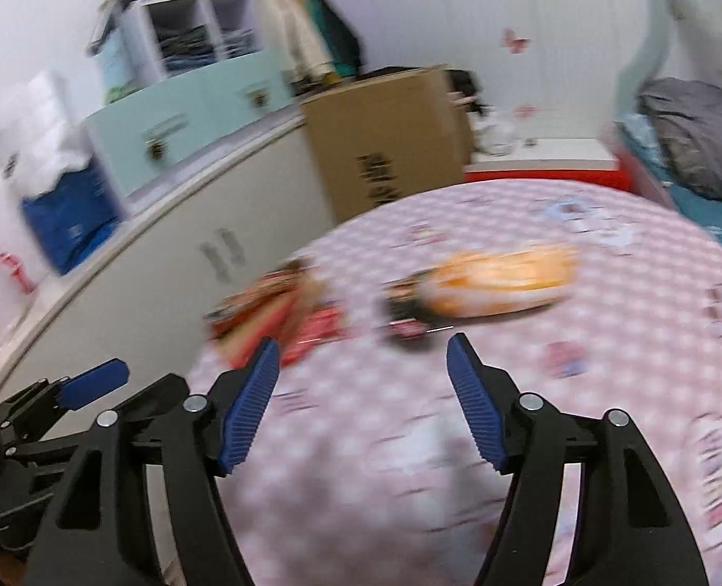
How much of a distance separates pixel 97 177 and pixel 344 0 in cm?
131.5

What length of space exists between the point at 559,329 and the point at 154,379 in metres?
0.77

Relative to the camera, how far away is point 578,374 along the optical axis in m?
0.17

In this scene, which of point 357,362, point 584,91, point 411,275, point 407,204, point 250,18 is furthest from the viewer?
point 584,91

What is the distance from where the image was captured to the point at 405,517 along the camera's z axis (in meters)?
0.14

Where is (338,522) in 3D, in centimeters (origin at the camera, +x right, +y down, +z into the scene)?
(-1.3, 13.2, 14.9)

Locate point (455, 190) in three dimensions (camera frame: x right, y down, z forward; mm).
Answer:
(125, -134, 397)

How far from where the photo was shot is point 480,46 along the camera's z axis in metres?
1.05

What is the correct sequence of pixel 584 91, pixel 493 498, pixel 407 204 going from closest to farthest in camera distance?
pixel 493 498 < pixel 407 204 < pixel 584 91

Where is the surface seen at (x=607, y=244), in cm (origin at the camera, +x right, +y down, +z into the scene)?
(23.7, -4.0, 24.0)

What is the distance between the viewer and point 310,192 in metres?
1.07

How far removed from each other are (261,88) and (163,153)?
448 mm

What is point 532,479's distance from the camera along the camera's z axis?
0.05 m

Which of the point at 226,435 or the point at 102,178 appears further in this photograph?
the point at 102,178

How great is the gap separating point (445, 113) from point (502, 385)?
3.305 ft

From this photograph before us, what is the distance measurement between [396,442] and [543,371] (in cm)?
10.4

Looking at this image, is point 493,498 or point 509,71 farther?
point 509,71

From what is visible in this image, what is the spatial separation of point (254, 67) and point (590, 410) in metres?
1.18

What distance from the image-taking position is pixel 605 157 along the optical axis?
3.133 ft

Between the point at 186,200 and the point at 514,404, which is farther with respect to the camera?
the point at 186,200

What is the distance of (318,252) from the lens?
1.227ft

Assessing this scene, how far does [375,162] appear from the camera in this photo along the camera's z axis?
37.90 inches

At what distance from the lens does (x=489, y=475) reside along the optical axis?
147 millimetres
